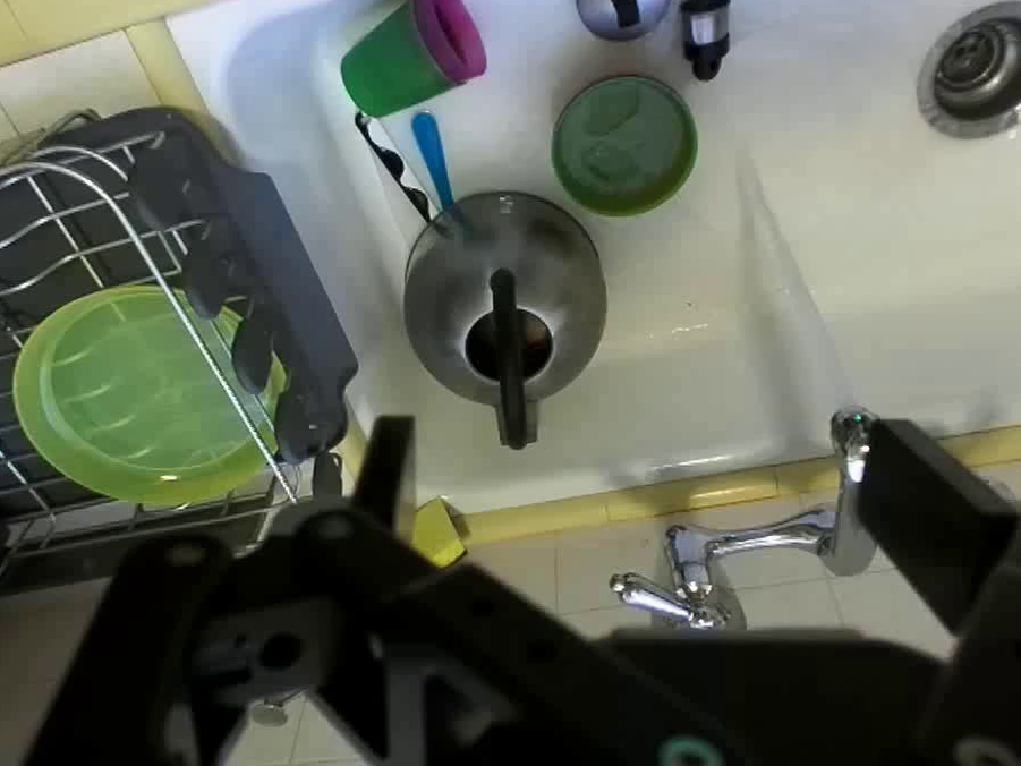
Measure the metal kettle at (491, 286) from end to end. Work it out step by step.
Physical span ≈ 19.0 cm
Edge pixels: (429, 226), (580, 371)
Apparent span = √((580 − 429)² + (371 − 226)²) = 209 px
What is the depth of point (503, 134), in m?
0.740
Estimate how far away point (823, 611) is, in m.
0.636
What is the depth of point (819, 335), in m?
0.804
